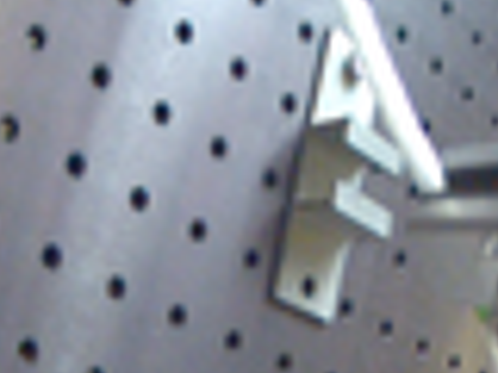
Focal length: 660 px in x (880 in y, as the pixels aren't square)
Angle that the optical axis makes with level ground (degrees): 59
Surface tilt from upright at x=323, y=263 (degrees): 89
